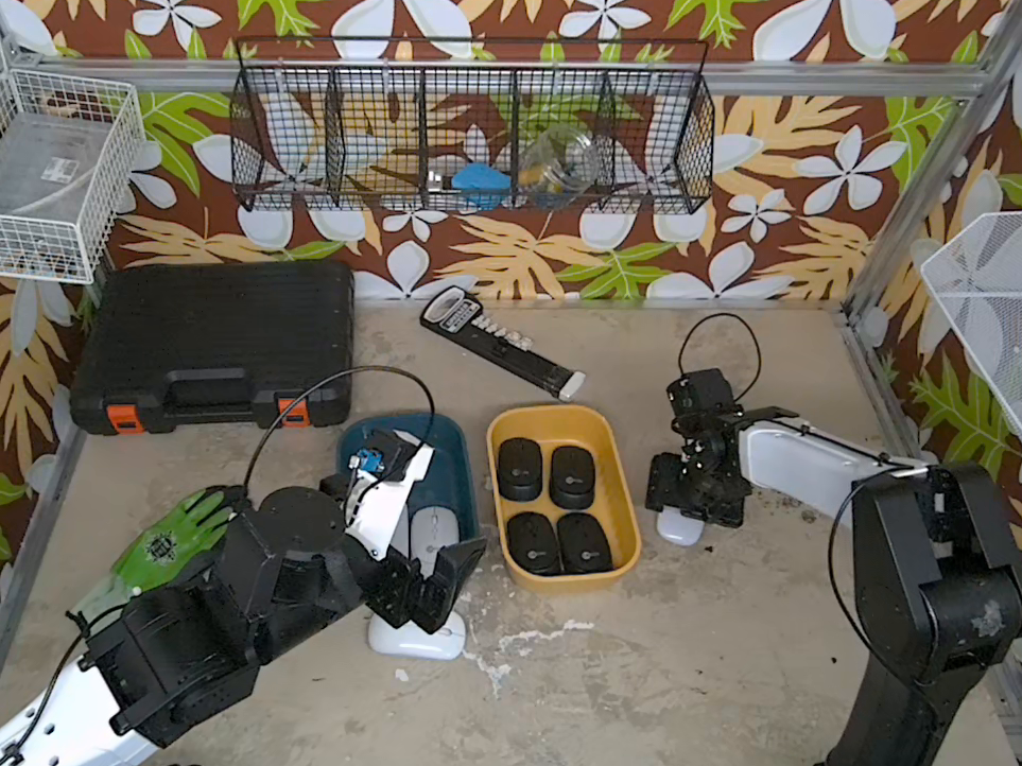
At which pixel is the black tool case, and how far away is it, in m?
(167, 342), 1.080 m
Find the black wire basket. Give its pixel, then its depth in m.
(334, 124), 0.978 m
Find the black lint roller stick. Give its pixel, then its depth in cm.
(451, 310), 120.9 cm
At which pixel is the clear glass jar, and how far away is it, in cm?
(556, 155), 100.4 cm
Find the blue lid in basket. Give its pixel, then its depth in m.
(482, 186), 0.956 m
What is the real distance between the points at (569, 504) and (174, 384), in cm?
54.5
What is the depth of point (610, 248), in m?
1.186
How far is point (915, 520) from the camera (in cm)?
52.8
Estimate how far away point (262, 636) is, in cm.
51.0
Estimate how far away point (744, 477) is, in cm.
72.9
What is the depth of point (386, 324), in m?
1.214
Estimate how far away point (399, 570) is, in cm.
57.3
